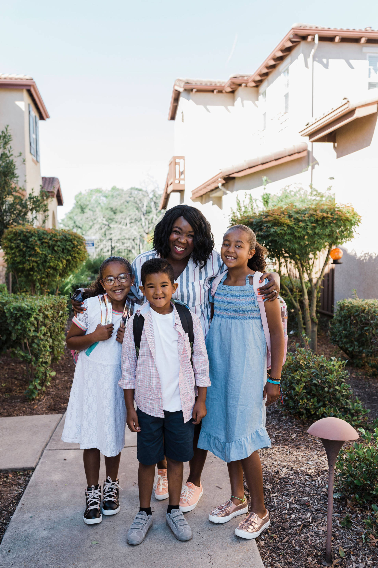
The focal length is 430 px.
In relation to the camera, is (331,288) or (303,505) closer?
(303,505)

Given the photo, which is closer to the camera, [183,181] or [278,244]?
[278,244]

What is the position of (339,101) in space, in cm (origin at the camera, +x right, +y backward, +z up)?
(234, -666, 282)

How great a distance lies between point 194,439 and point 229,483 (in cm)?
57

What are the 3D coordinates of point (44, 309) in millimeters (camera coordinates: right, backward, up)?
(-1560, -4637, -273)

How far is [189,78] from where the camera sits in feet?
51.4

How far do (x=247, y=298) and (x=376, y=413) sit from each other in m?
2.53

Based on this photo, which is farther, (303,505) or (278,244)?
(278,244)

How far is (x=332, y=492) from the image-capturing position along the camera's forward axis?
2145 mm

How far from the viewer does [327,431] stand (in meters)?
2.03

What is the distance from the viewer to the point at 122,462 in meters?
3.39

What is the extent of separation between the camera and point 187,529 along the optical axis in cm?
241

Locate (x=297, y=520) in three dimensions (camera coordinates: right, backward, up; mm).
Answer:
(639, -2525, -1385)

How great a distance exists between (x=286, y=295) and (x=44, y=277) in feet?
14.1

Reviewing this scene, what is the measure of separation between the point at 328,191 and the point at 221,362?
6630mm

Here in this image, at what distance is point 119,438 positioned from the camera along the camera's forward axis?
2.62 metres

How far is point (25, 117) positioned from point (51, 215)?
625 centimetres

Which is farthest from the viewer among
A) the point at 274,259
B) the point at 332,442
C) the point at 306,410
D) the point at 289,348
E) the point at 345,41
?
the point at 345,41

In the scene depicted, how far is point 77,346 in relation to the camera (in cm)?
257

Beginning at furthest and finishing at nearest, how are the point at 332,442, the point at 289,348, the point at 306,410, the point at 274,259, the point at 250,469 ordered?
the point at 274,259 → the point at 289,348 → the point at 306,410 → the point at 250,469 → the point at 332,442

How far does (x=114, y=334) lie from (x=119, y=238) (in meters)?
22.6

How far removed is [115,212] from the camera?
34375 mm

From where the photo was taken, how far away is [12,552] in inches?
89.8
